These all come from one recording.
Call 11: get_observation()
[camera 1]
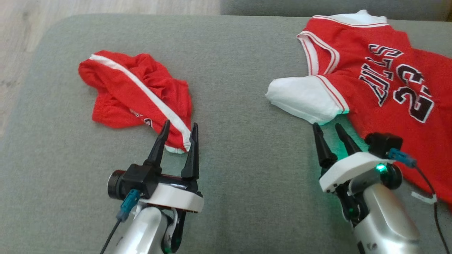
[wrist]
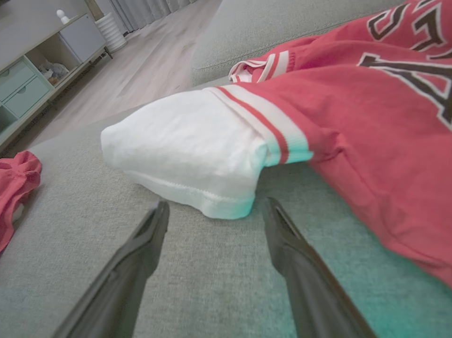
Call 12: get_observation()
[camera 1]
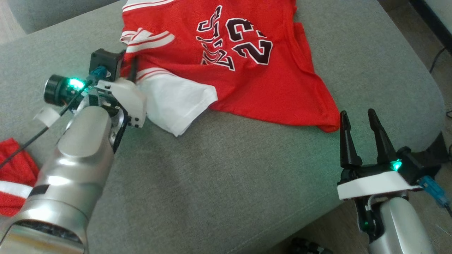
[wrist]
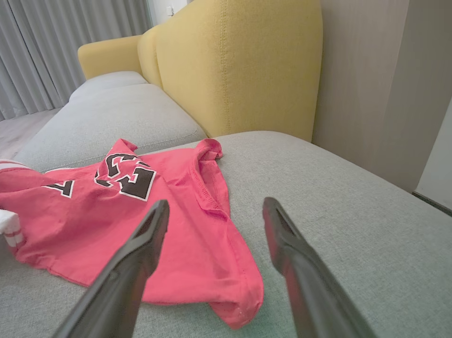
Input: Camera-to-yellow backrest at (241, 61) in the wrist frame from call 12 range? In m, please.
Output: 0.57 m.
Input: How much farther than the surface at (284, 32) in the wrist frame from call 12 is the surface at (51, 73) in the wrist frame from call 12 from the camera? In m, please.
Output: 2.35 m.
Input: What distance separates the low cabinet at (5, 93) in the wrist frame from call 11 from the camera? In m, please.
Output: 1.61 m.
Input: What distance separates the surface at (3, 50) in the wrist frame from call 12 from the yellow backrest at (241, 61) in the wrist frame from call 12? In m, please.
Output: 3.58 m.
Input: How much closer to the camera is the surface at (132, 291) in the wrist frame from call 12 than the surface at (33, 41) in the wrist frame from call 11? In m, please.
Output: 2.08 m.
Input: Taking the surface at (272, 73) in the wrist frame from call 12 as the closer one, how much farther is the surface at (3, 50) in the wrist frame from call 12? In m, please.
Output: 2.03 m.
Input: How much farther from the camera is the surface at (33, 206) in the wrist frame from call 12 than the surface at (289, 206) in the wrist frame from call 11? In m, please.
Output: 0.11 m.
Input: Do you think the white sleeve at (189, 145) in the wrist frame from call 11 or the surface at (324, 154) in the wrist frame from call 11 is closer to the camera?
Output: The surface at (324, 154) in the wrist frame from call 11.
